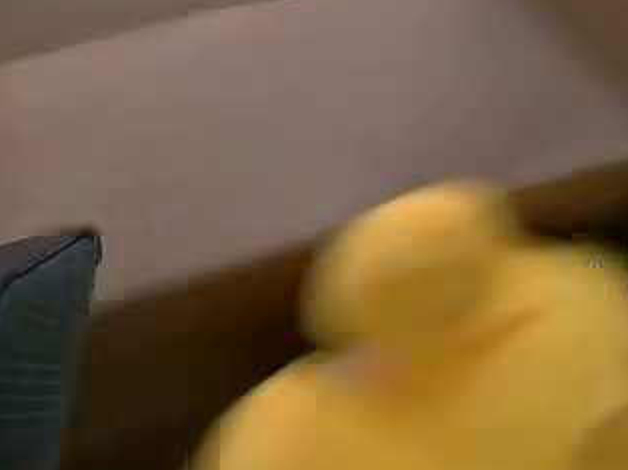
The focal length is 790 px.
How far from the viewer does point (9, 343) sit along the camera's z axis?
7.3 centimetres

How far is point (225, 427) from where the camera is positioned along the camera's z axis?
0.144 m

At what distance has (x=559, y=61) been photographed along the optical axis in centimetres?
19.7

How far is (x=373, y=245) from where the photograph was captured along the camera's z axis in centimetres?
14.8

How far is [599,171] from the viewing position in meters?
0.172

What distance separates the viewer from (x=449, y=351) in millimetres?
142

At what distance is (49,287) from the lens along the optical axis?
0.277 ft

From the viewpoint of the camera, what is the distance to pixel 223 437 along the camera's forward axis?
142 millimetres
